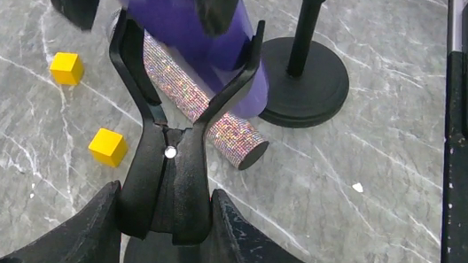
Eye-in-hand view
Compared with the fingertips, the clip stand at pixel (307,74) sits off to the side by 13.1 centimeters to the right.
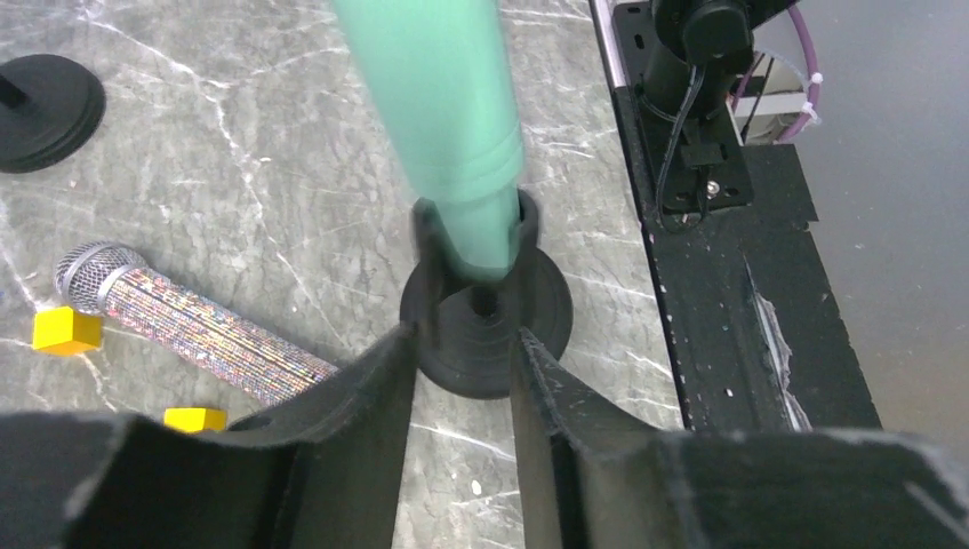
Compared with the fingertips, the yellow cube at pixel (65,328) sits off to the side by 26.7 centimeters to the left.
